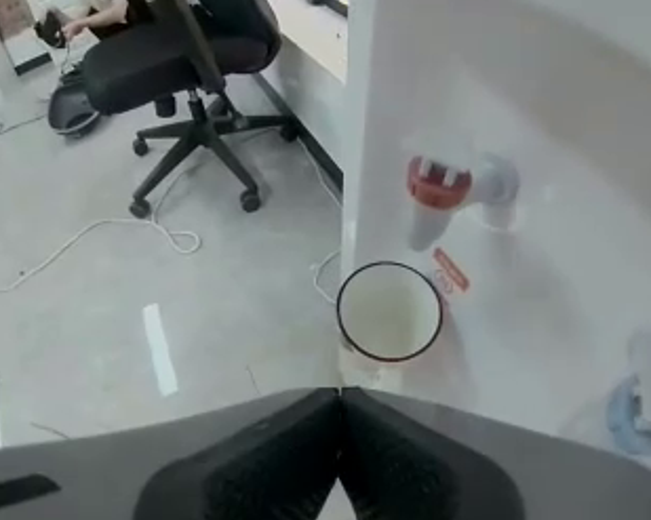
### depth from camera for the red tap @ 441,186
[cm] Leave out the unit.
11.3

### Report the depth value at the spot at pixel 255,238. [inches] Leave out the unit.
38.1

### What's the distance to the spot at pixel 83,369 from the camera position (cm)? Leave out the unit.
74.1

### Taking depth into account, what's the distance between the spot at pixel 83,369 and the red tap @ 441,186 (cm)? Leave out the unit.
99.8

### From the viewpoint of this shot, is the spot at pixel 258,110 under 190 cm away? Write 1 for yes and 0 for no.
1

